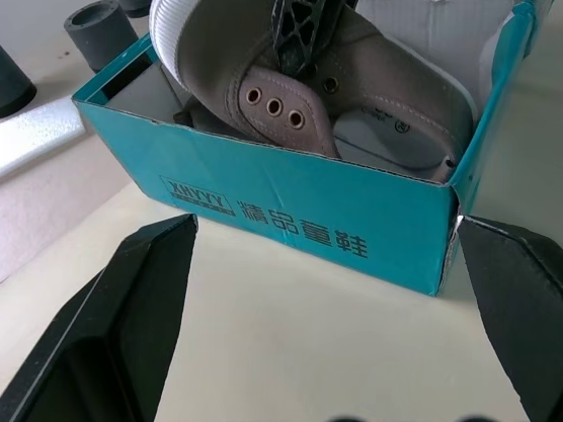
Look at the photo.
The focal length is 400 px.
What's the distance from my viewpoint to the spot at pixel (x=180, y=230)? 3.6 inches
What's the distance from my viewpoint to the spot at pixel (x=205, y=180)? 7.5 inches
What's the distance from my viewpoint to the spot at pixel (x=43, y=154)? 12.1 inches
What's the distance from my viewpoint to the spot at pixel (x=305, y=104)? 6.0 inches
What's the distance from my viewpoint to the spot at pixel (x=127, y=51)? 8.5 inches
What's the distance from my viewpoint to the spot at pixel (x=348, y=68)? 6.1 inches
